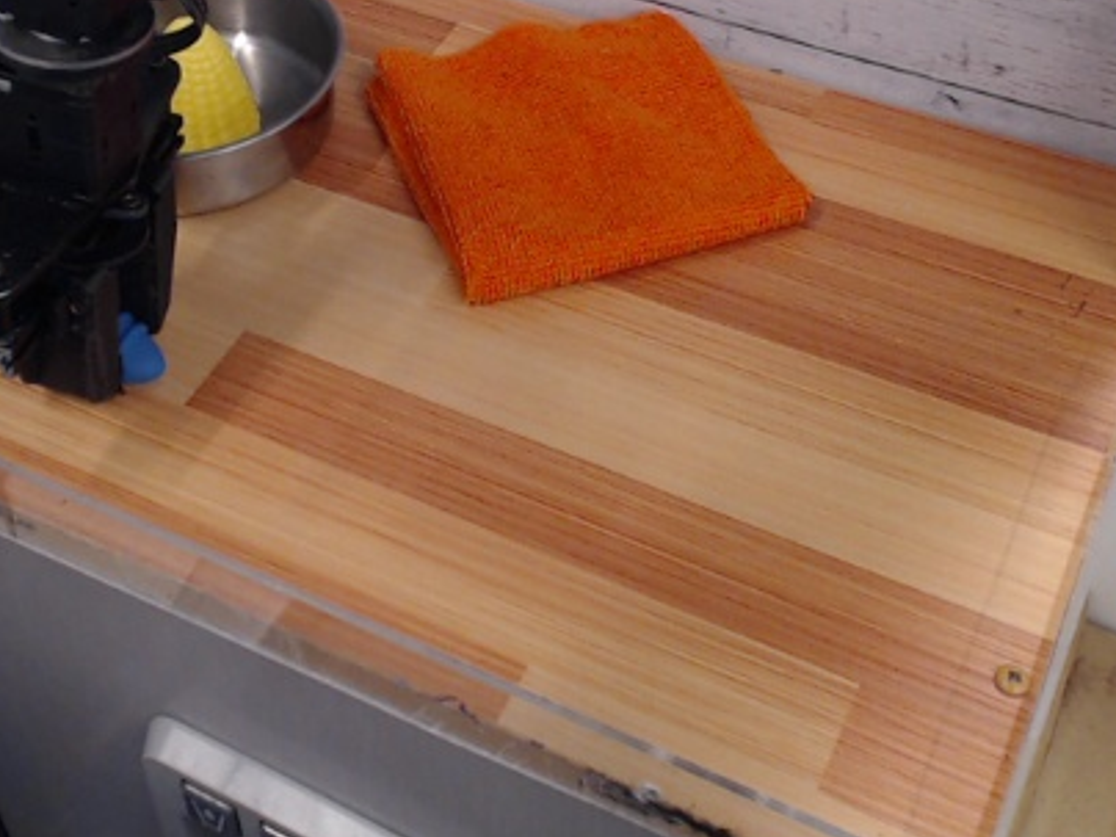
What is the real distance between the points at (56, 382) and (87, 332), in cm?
3.5
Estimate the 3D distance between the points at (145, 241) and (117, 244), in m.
0.011
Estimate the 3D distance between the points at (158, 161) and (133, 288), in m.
0.040
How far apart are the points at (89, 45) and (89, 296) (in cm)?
6.6
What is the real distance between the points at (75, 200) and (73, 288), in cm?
2.2
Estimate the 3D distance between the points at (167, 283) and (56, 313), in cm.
5.5
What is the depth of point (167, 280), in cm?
47.1
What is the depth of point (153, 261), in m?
0.461
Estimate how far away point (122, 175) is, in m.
0.424
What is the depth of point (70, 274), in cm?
41.6
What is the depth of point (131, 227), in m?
0.455
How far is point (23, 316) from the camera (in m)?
0.409
